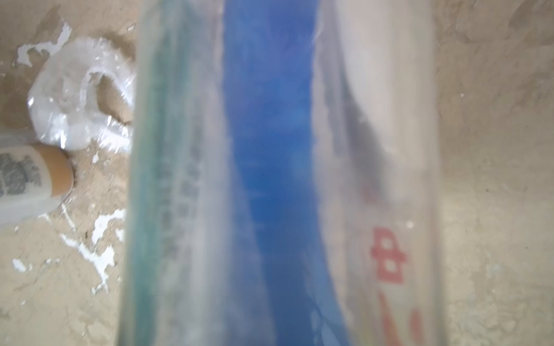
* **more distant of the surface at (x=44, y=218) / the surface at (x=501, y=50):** The surface at (x=44, y=218).
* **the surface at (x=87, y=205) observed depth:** 8 in.
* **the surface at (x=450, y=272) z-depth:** 7 in.
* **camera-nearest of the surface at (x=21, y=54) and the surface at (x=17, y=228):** The surface at (x=21, y=54).
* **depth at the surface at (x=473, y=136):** 6 in.
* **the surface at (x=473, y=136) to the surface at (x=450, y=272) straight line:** 4 in.
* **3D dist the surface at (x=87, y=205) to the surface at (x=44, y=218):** 2 in.
